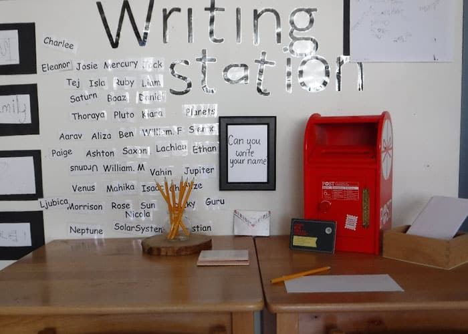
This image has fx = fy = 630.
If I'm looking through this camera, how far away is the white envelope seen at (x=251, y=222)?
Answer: about 2.08 metres
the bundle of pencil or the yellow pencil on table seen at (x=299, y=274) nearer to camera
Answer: the yellow pencil on table
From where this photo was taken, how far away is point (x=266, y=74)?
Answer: about 2.07 metres
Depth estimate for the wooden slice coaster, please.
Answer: about 1.89 metres
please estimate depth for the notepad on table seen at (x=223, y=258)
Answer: about 1.80 metres
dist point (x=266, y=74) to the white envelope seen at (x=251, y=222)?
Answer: about 0.49 metres
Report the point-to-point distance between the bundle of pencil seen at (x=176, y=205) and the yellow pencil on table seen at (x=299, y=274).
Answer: about 0.51 metres
